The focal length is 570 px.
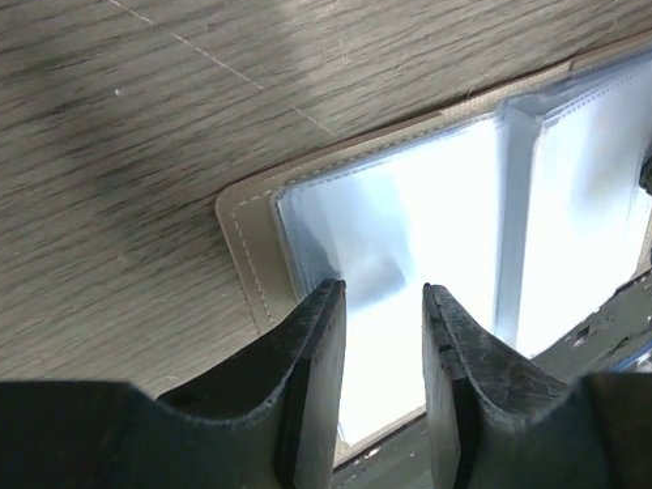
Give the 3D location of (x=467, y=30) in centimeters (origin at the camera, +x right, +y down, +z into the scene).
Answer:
(3.3, -5.0, 12.8)

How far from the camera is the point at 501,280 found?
0.188 metres

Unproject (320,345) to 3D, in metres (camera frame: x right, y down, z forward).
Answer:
(-0.001, 0.018, 0.100)

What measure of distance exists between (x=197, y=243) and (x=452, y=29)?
2.99 inches

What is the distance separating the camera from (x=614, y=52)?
15.2 cm

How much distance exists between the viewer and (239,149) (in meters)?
0.121

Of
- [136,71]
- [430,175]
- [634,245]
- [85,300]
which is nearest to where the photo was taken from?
[136,71]

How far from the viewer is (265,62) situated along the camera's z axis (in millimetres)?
113

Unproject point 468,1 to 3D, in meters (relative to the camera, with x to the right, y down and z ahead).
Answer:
(0.033, -0.055, 0.124)

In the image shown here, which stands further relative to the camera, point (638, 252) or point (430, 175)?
point (638, 252)

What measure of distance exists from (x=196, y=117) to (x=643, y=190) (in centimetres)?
15.6

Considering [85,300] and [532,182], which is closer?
[85,300]

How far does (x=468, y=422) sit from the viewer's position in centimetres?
6.0

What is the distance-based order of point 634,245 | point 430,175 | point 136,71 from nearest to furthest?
1. point 136,71
2. point 430,175
3. point 634,245

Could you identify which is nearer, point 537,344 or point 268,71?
point 268,71

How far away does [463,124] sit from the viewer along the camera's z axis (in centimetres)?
14.3

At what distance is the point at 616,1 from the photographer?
143 millimetres

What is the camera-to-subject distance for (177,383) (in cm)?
15.0

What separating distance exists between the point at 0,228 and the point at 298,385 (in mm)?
66

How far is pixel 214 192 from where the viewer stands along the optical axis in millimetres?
124

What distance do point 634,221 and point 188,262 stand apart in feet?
0.533

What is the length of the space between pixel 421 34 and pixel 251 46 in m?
0.039

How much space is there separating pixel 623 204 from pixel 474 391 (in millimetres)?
148
